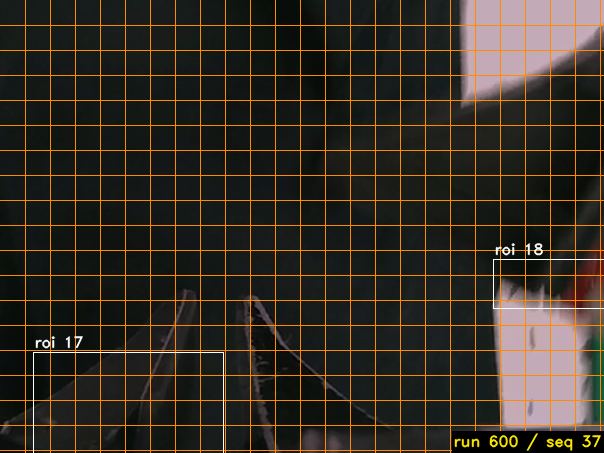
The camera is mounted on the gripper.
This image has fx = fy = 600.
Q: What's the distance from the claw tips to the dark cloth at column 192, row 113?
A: 7.4 centimetres
